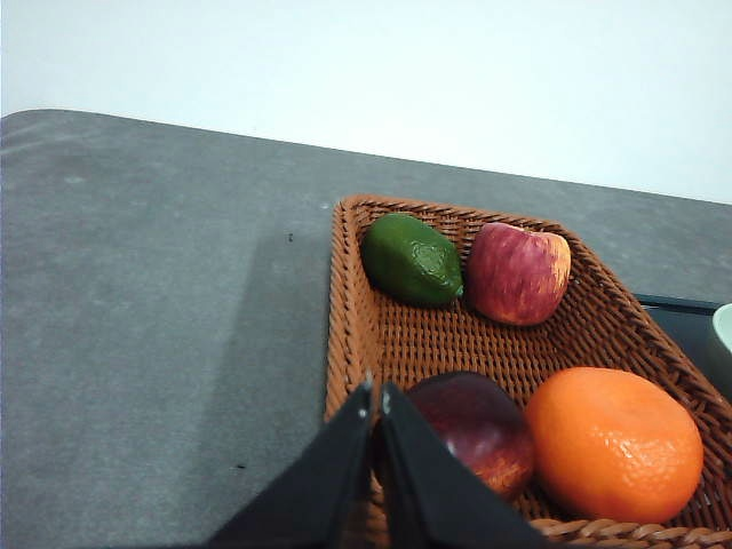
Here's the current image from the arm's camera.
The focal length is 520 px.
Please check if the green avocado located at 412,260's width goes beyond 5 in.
no
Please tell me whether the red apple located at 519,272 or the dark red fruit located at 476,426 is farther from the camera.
red apple
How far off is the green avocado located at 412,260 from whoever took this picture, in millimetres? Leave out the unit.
357
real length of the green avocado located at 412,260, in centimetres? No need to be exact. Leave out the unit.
8
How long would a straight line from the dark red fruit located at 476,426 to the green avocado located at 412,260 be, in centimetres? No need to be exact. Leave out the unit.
16
